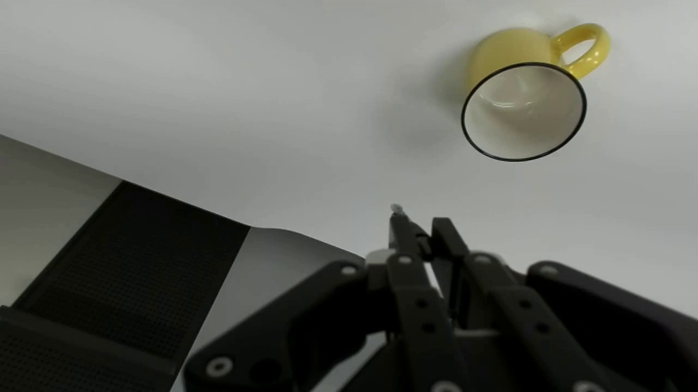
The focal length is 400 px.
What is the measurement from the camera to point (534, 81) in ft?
1.27

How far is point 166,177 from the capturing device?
1.997 ft

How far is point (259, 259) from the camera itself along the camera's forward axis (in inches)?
40.68

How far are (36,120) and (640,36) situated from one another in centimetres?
74.3

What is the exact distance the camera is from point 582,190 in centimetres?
48.1

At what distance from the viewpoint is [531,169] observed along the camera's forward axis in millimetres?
475

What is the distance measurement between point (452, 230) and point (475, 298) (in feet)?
0.14

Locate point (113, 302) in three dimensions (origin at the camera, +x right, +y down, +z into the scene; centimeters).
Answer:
(-44.8, 19.7, 75.4)

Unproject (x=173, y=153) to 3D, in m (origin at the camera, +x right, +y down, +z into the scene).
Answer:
(-0.253, -0.064, 0.569)

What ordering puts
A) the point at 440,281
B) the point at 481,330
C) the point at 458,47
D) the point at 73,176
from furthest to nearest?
1. the point at 73,176
2. the point at 458,47
3. the point at 440,281
4. the point at 481,330

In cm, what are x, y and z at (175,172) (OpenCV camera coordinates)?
(-26.1, -3.7, 59.6)

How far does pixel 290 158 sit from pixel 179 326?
46.3 cm

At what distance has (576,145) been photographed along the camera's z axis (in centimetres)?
44.1

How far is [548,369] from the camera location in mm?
74

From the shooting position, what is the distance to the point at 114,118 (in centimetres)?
54.3

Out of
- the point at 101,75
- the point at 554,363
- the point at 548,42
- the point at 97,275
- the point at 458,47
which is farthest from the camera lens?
the point at 97,275

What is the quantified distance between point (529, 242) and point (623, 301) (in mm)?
491

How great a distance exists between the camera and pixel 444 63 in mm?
404

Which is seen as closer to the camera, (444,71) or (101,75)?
(444,71)

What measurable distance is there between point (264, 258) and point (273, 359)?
0.98 meters

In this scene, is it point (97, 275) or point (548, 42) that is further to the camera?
point (97, 275)

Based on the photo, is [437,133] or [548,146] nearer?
[548,146]

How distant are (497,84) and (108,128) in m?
0.51
